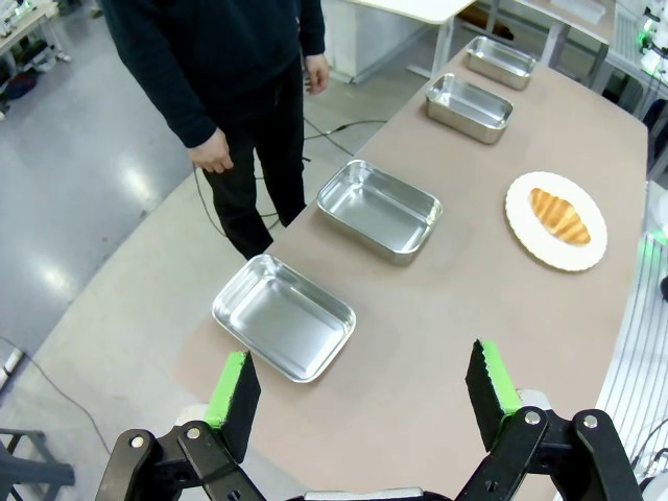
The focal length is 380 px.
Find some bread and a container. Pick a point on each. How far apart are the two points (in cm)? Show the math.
Bread: pixel (559, 214), depth ≈ 60.1 cm
Container: pixel (284, 316), depth ≈ 56.3 cm
Difference across the image ≈ 51.2 cm
Depth difference = 60.1 - 56.3 = 3.8 cm
Distance = sqrt(difference across the image^2 + depth difference^2) = sqrt(51.2^2 + 3.8^2) = 51.3 cm
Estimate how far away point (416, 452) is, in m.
0.46
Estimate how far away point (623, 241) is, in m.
0.61
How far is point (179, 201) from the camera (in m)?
1.84
